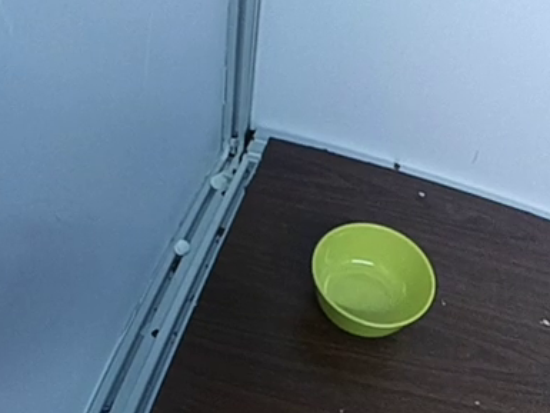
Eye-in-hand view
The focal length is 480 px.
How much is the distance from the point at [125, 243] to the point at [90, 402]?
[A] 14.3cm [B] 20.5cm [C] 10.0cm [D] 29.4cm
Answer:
A
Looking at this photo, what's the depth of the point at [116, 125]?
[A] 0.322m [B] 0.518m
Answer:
A
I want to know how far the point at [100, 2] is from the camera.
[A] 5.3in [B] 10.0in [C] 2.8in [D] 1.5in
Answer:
B
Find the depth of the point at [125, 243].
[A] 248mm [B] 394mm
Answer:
B
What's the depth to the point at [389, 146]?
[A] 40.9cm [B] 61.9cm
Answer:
B
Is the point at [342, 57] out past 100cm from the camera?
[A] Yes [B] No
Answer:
B
